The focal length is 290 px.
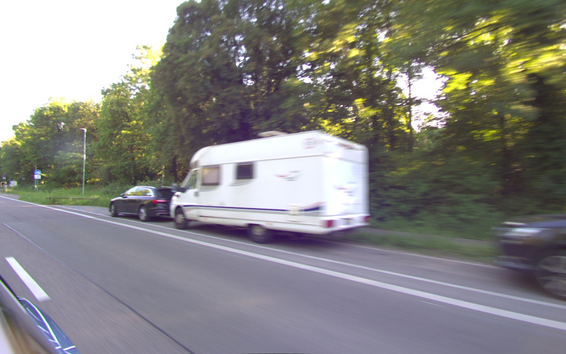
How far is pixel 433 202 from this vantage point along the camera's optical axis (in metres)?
12.4

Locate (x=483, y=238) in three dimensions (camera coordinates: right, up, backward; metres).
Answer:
(6.37, -1.89, -9.14)

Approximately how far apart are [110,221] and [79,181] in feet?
142

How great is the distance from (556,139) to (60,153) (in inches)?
2194

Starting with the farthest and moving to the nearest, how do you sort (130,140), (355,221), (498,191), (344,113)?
1. (130,140)
2. (344,113)
3. (498,191)
4. (355,221)

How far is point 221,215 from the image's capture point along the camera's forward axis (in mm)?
8368

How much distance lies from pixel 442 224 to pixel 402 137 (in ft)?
16.5

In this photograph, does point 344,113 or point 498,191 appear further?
point 344,113

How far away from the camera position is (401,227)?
1097cm

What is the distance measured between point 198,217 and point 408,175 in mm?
8470

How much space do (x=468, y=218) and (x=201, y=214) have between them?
9.16 meters

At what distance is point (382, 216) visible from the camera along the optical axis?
11.9 meters

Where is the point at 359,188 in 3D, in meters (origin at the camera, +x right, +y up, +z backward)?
(2.13, -0.30, -7.71)

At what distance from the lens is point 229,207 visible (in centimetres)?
820

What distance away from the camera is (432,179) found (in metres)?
11.7

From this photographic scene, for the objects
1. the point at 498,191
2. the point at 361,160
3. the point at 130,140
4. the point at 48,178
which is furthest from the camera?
the point at 48,178

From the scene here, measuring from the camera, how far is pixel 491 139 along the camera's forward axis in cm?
1617

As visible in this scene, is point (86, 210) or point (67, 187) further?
point (67, 187)

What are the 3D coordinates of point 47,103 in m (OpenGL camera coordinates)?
(-47.18, 14.47, -60.16)

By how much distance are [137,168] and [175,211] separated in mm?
24852

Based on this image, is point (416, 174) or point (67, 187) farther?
point (67, 187)

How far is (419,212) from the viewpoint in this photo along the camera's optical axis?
12403 mm

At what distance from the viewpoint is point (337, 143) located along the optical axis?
22.2ft
